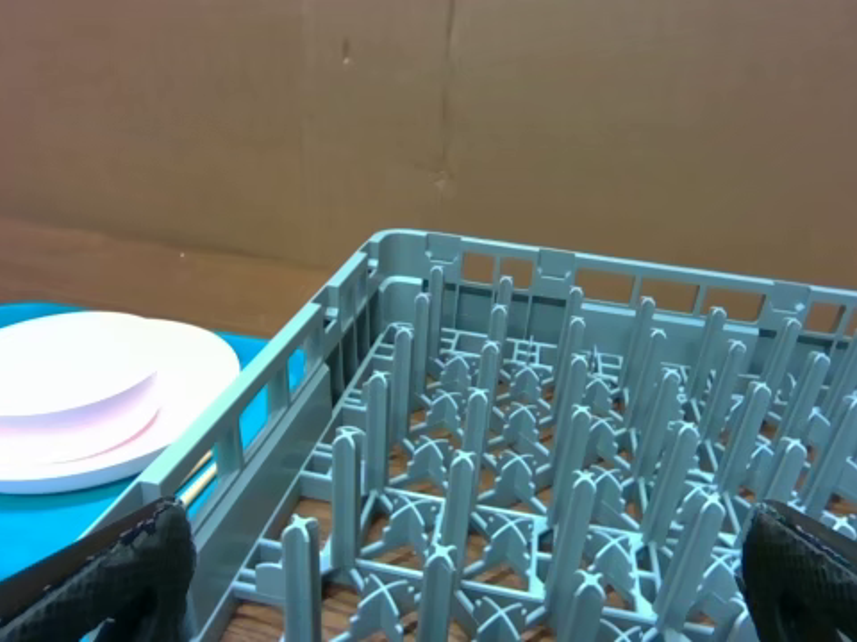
remaining end effector advance to the grey dish rack seen at (x=536, y=366) = 34 cm
forward distance from the fingertips along the gripper's pointing direction to the white bowl seen at (x=45, y=386) = 20 cm
L/R of the grey dish rack seen at (x=536, y=366) w.r.t. gripper = Right
the white bowl seen at (x=45, y=386) left-right relation to gripper = Left
